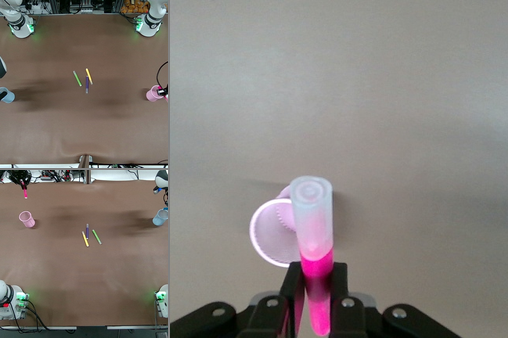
What depth would a depth sensor at the camera report for the pink marker located at (316, 289) in meters? Format: JSON
=> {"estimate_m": 0.146}
Distance of the pink marker located at (316, 289) relative to the light pink cup located at (270, 235) in meters? Format: JSON
=> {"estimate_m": 0.281}
Which has the lower depth value, the light pink cup located at (270, 235) or the spot at (307, 306)? Format: JSON
=> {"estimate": "light pink cup located at (270, 235)"}
How much distance lies between the spot at (466, 304) and the spot at (352, 48), point to point in meters? Format: JSON
=> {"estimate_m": 0.414}
Work out how far the spot at (172, 23) is from the spot at (320, 189). I need it in meters. Format: JSON
=> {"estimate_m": 0.444}
0.06m: is the spot at (320, 189) farther than that from the camera? Format: JSON
=> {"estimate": true}
i need the depth for the spot at (466, 304)
I need it in meters. Format: JSON
=> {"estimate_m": 0.462}
